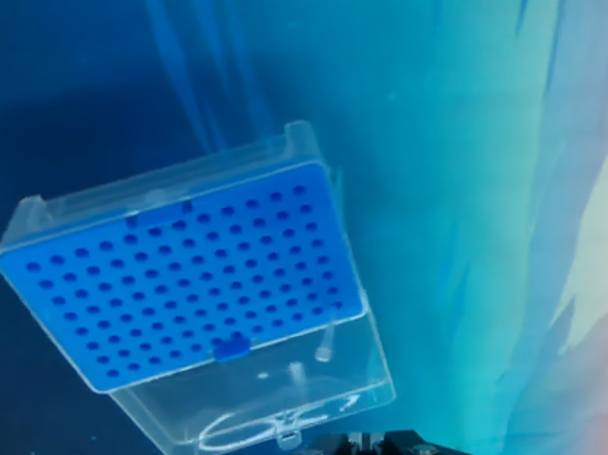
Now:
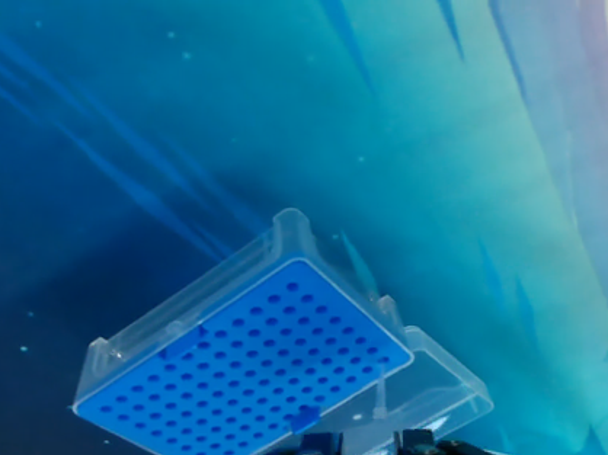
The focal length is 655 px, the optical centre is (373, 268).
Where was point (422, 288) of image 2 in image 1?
[381, 253]
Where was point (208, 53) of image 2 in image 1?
out of view
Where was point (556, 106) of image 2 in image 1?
[563, 114]
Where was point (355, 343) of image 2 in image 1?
[321, 277]
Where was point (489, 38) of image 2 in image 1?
[541, 26]
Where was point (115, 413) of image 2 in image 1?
[40, 276]
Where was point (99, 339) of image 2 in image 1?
[36, 197]
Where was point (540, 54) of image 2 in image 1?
[572, 60]
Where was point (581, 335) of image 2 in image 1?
[490, 349]
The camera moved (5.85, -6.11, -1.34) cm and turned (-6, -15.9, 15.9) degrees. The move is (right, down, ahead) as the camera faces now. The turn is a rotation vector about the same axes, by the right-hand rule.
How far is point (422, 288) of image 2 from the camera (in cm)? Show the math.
Match in image 1: (381, 253)
Lens distortion: small
Without the rotation = (381, 253) rotated by (6, 15.9, -15.9) degrees = (552, 155)
Shift in y = 155 - 288 = -133 px
Pixels from centre = 155 - 268 = -113 px
Depth = (focal length × move down - pixels from centre × move ahead) / shift = (655 × (-6.11) - (-113) × (-1.34)) / (-133) = (-4002.05 - 151.42) / (-133) = -4153.47 / (-133) = 31.2 cm
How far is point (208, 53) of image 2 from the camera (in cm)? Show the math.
Match in image 1: out of view, so can't triangulate
Depth by eye ≈ 22.3 cm
